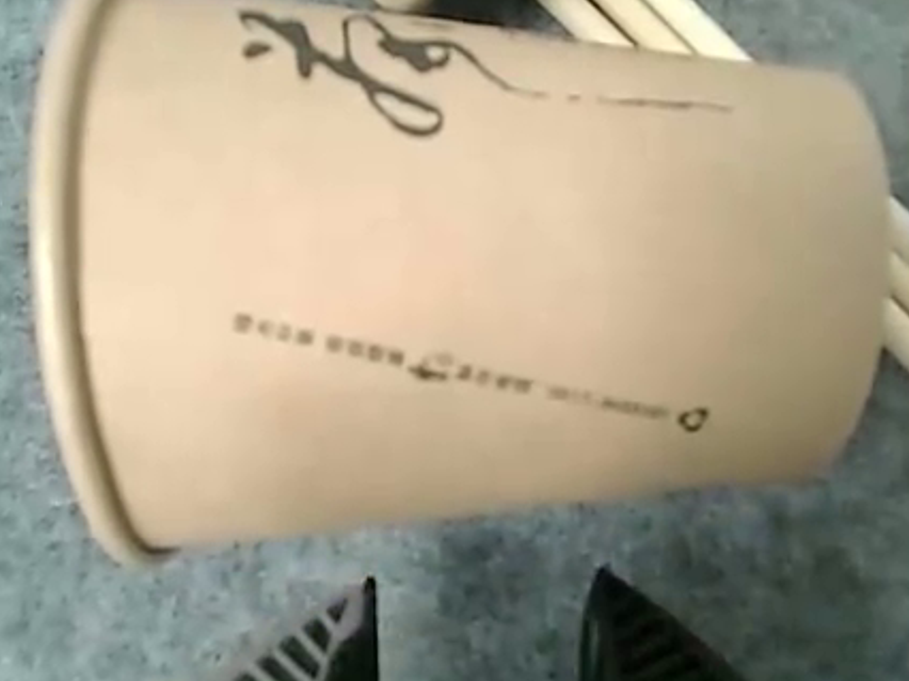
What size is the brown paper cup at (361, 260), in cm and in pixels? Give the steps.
Physical size ≈ 8.3 cm
Edges: (30, 260), (886, 260)
Size in the image = 886 − 30 = 856 px
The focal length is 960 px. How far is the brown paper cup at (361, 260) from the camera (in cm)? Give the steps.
Distance = focal length × physical size / size in the image = 960 × 8.3 / 856 = 9.3 cm
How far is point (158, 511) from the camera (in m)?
0.10
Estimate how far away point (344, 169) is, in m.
0.09
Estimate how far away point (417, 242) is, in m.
0.09
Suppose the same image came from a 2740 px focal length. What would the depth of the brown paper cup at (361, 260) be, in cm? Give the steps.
Distance = focal length × physical size / size in the image = 2740 × 8.3 / 856 = 26.6 cm
